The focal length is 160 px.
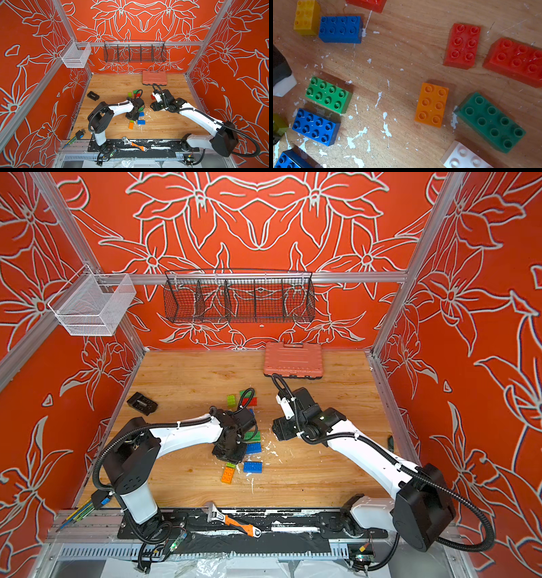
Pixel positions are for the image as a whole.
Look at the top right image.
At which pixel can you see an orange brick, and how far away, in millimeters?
(432, 104), 210 millimeters

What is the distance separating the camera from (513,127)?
0.206 meters

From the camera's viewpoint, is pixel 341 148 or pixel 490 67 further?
pixel 490 67

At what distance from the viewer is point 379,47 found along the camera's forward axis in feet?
0.799

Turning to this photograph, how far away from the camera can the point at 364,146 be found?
21.4 cm

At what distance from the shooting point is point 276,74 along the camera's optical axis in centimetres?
14.2

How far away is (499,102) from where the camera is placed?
0.763ft

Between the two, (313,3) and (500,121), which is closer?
(500,121)

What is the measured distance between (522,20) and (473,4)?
0.061 meters

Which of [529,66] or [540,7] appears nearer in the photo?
[529,66]

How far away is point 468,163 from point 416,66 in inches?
5.09

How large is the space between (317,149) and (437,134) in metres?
0.176

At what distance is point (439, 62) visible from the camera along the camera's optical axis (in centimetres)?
24.1

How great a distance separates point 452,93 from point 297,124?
0.223 meters

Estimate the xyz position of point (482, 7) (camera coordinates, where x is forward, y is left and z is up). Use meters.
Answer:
(0.257, -0.096, 0.098)

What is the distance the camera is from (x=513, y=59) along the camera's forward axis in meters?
0.218

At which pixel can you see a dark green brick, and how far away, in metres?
[490, 121], 0.208 metres

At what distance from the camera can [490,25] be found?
252 millimetres

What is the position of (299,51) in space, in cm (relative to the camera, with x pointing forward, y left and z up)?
(24.0, 18.7, 5.4)
